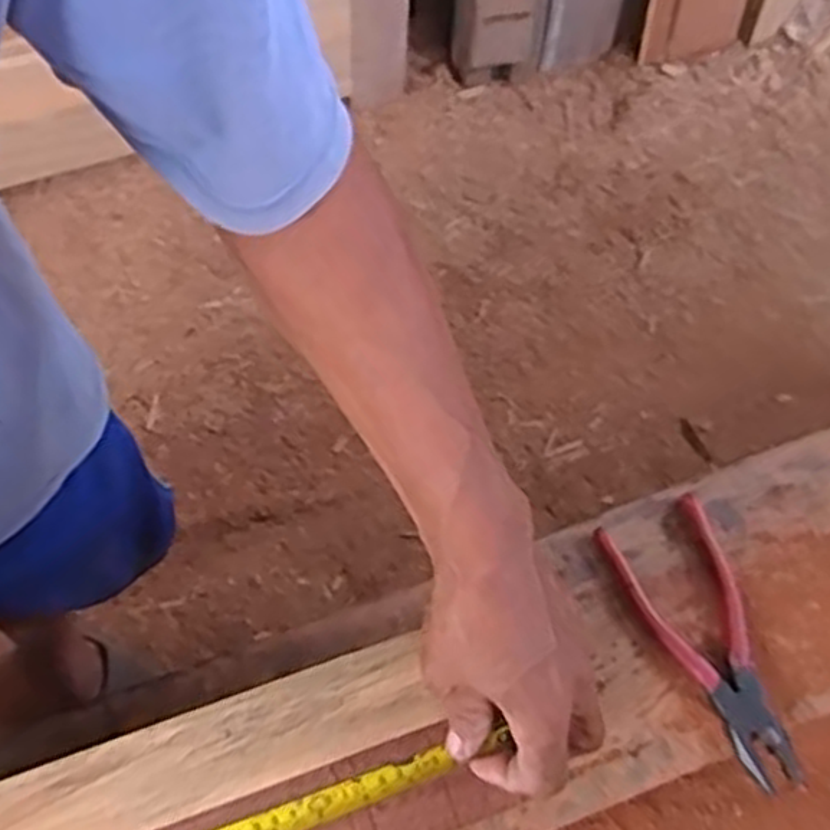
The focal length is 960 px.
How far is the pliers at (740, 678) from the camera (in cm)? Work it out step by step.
Opposite edges: (597, 529), (798, 784)
Real span parallel to the image plane ≈ 21.6 cm
Span in the image = √((798 − 597)² + (784 − 529)²) = 325 px
Depth = focal length × real span / span in the image = 960 × 21.6 / 325 = 63.8 cm
